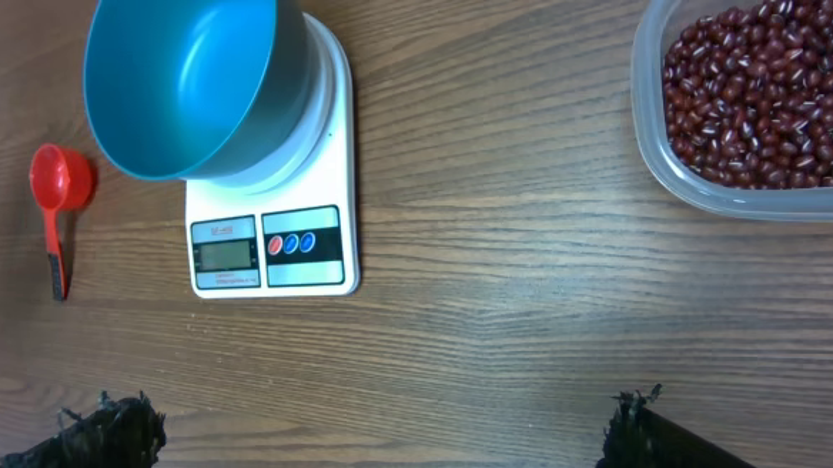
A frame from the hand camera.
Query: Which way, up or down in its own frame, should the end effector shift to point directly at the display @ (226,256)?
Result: down
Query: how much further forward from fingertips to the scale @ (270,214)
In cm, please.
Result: 25 cm
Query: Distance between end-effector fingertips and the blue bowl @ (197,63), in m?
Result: 0.35 m
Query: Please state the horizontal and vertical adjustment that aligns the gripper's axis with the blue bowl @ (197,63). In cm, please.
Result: 15 cm to the left and 6 cm up
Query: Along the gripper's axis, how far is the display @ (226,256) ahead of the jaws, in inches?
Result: 10 in
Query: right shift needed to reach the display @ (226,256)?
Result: nope
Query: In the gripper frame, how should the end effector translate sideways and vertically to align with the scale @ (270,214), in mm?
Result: 89 mm to the left and 44 mm down
